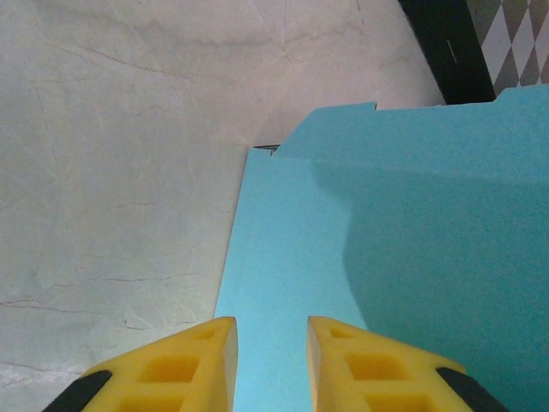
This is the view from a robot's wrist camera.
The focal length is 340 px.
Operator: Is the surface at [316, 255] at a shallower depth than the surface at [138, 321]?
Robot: Yep.
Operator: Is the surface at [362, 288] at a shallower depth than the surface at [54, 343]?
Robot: Yep.
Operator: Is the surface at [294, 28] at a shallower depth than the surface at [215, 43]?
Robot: Nope.
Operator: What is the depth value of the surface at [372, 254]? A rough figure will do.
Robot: Estimated at 11 centimetres.
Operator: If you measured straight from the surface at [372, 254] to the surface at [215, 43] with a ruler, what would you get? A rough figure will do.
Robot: It's about 12 centimetres.
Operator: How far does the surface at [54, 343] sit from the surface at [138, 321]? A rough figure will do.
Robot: Straight line: 3 centimetres.
